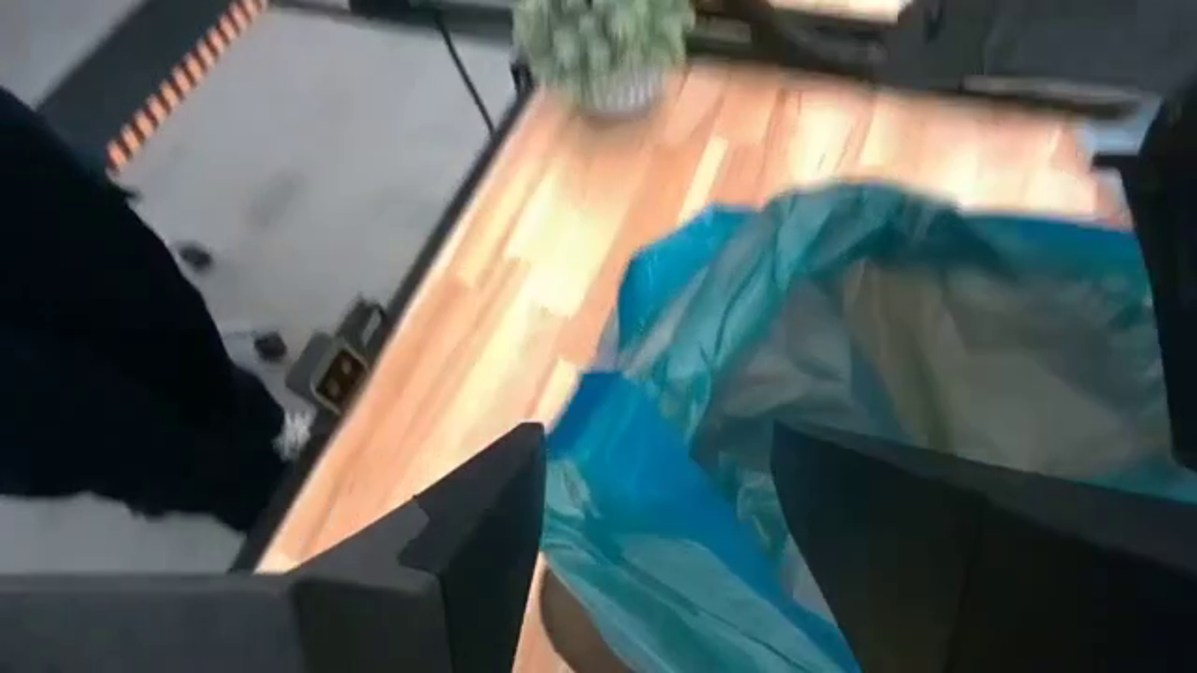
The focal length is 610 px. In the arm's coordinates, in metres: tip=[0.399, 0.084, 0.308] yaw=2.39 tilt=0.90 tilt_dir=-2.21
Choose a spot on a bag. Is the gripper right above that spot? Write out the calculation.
Bag: at (870, 315)
Where the gripper would land: (665, 489)
Offset right in the image: about 0.079 m
Offset up in the image: about 0.084 m
Image right, in the arm's axes = (cos(yaw), sin(yaw)) = (cos(2.39), sin(2.39)) = (-0.731, 0.683)
Image up, in the arm's axes = (-sin(yaw), cos(yaw)) = (-0.683, -0.731)
Move = offset right * image right + offset up * image up = 0.079 * (-0.731, 0.683) + 0.084 * (-0.683, -0.731) = (-0.115, -0.007) m
New position = tip + move = (0.399, 0.084) + (-0.115, -0.007) = (0.284, 0.077) m
Distance to move = sqrt((-0.115)^2 + (-0.007)^2) = 0.115 m
Lined up (within 0.02 m)? 0.115 >= 0.02, so no
